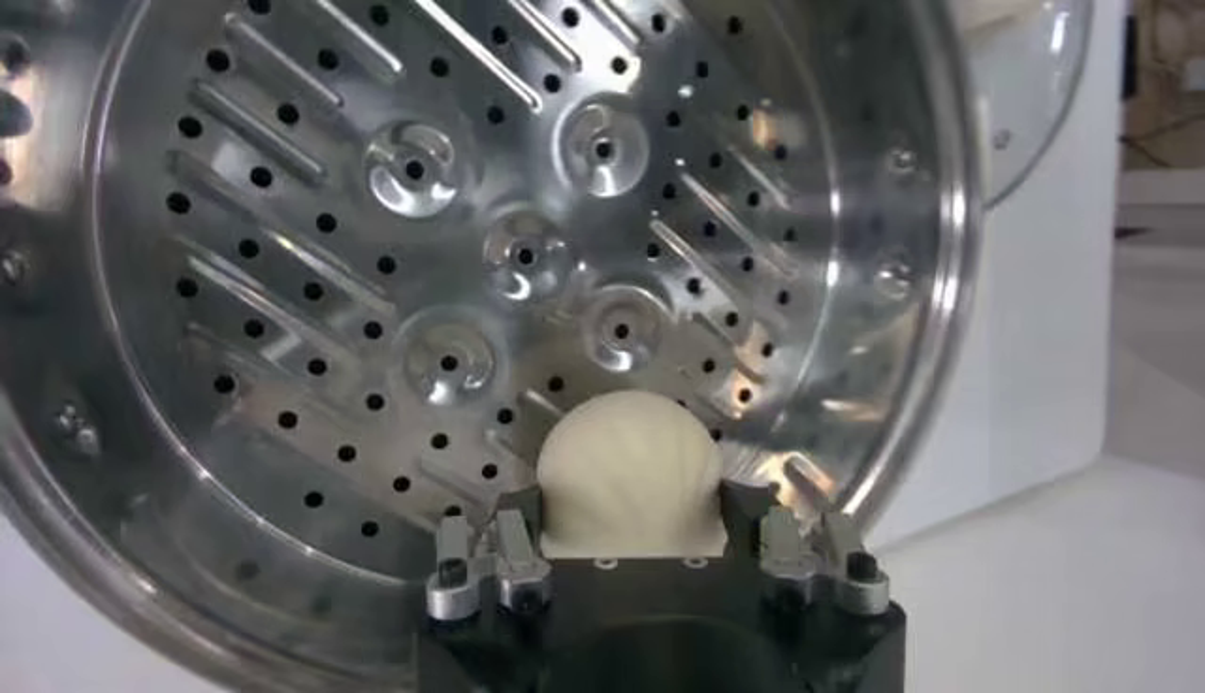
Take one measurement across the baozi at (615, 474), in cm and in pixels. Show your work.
Physical size ≈ 6.9 cm
Edge pixels: (537, 474), (720, 474)
Size in pixels = 720 − 537 = 183 px
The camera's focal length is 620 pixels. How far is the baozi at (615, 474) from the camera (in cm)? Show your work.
Distance = focal length × physical size / size in pixels = 620 × 6.9 / 183 = 23.4 cm
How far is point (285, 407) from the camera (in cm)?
22.8
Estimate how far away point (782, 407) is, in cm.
28.4
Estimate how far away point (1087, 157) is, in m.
0.512
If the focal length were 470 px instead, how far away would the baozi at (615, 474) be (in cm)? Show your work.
Distance = focal length × physical size / size in pixels = 470 × 6.9 / 183 = 17.7 cm
